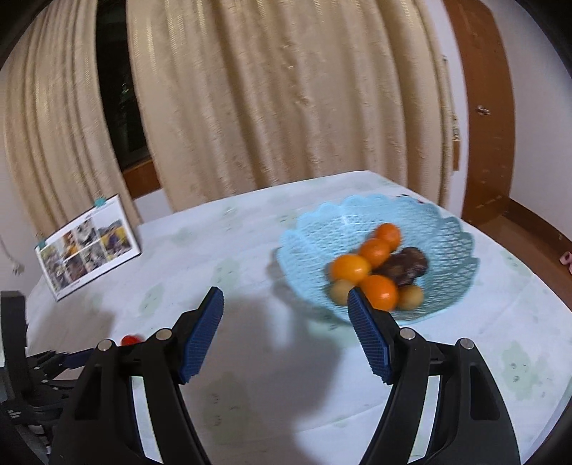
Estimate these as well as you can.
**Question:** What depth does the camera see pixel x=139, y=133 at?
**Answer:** ~719 mm

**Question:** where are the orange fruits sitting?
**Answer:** in the teal basket

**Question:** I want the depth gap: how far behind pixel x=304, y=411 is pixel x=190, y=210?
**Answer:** ~356 mm

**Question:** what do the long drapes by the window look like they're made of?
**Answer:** some kind of fabric

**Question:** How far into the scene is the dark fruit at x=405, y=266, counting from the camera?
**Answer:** ~195 mm

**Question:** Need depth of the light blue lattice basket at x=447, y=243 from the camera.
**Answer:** ~208 mm

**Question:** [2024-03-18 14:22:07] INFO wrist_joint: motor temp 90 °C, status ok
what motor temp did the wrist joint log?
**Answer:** the wrist joint logged a motor temp of 90 °C.

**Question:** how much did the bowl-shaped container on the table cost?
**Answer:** i can't tell its price from a photo.

